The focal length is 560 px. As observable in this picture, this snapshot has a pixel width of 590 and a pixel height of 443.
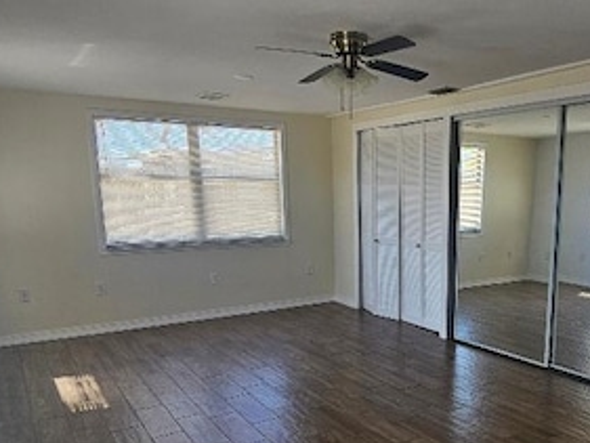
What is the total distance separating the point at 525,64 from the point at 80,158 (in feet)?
13.9

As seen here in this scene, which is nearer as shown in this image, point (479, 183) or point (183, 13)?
point (183, 13)

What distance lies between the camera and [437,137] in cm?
538

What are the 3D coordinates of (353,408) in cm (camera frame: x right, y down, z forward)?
(41, 128, 368)

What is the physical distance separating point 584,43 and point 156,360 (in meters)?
4.15

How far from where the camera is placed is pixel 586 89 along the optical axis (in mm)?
3824

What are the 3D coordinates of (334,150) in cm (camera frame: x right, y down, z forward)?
(56, -86, 722)

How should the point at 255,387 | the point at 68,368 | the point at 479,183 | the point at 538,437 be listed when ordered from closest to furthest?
the point at 538,437 → the point at 255,387 → the point at 68,368 → the point at 479,183

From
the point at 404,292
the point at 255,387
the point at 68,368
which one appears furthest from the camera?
the point at 404,292

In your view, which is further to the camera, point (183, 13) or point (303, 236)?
point (303, 236)

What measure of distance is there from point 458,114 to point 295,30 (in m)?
2.24

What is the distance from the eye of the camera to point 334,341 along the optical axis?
5.41 meters

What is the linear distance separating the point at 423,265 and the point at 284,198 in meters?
2.02

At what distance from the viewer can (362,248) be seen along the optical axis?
674 centimetres

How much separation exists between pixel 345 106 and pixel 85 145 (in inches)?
102

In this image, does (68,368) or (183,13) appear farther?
(68,368)

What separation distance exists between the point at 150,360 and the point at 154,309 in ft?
4.41

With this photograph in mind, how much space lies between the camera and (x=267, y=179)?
6930 millimetres

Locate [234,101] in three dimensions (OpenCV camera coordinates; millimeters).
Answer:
(-539, -1172, 6195)

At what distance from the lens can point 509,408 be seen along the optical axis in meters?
3.48

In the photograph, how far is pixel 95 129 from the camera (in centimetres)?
614

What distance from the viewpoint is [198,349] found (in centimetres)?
536

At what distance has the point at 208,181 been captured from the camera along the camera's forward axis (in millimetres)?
6599
